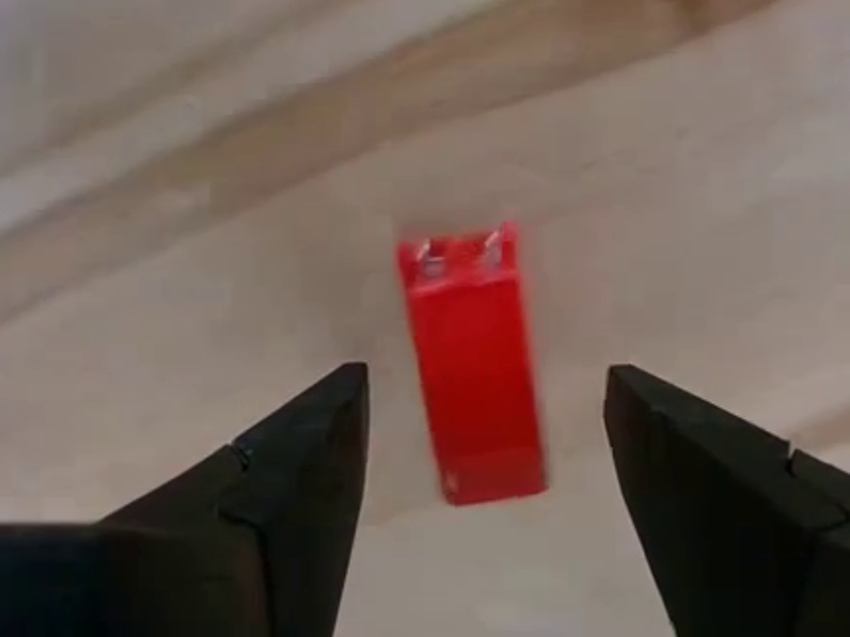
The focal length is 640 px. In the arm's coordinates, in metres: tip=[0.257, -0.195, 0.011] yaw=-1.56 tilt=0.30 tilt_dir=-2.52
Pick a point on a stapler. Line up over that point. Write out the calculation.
Stapler: pixel (473, 364)
Going straight down, the gripper lands at: (486, 398)
Gap right in the picture: about -0.005 m
Gap up in the picture: about 0.014 m
Picture right, in the arm's axes = (cos(yaw), sin(yaw)) = (cos(-1.56), sin(-1.56)) = (0.011, -1.000)
Picture up, in the arm's axes = (-sin(yaw), cos(yaw)) = (1.000, 0.011)
Move = gap right * picture right + gap up * picture up = -0.005 * (0.011, -1.000) + 0.014 * (1.000, 0.011) = (0.014, 0.005) m
Goal = tip + move = (0.257, -0.195) + (0.014, 0.005) = (0.271, -0.190) m
Distance to move = sqrt(0.014^2 + 0.005^2) = 0.015 m
Lined up already (within 0.02 m)? 0.015 < 0.02, so yes
